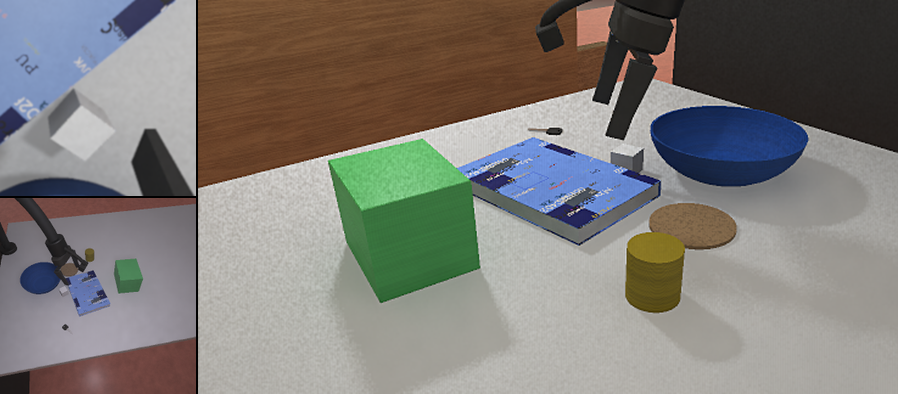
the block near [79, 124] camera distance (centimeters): 16
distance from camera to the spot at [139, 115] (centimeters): 21
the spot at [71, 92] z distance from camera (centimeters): 18
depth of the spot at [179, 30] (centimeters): 19
